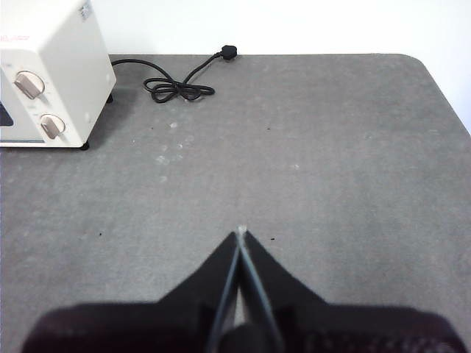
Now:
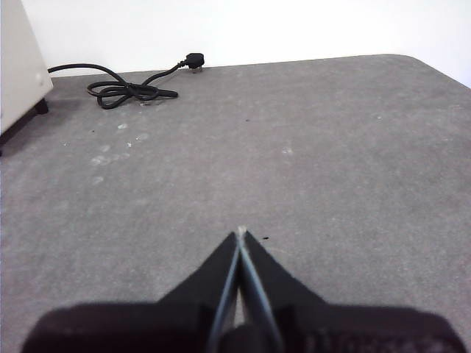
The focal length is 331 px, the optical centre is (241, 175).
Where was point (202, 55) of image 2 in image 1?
[235, 48]
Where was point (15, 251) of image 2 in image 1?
[122, 232]
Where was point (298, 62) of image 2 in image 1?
[318, 57]
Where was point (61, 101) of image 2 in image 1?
[121, 90]
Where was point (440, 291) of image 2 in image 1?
[366, 285]
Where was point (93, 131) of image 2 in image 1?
[152, 128]
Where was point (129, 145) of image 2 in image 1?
[181, 146]
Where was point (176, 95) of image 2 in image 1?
[213, 92]
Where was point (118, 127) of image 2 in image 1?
[171, 126]
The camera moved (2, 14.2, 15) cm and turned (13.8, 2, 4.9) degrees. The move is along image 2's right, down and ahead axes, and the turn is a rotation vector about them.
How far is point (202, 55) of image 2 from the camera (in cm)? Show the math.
Same point in image 1: (235, 48)
Lens distortion: small
With the camera's turn undone = (235, 48) rotated by (-13.8, -2, -4.9) degrees = (217, 134)
Disparity in y = 134 − 55 = 79 px
Pixels from centre = 134 − 175 = -41 px
Depth = (focal length × move down − pixels from centre × move ahead) / disparity = (331 × 14.2 − (-41) × 15) / 79 = (4700.2 − (-615)) / 79 = 5315.2 / 79 = 67.3 cm
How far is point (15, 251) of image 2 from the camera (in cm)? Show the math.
Same point in image 1: (122, 232)
Lens distortion: small
With the camera's turn undone = (122, 232) rotated by (-13.8, -2, -4.9) degrees = (108, 333)
Disparity in x = 108 − 15 = 93 px
Pixels from centre = 108 − 241 = -133 px
Depth = (focal length × move right − pixels from centre × move ahead) / disparity = (331 × 2 − (-133) × 15) / 93 = (662 − (-1995)) / 93 = 2657 / 93 = 28.6 cm
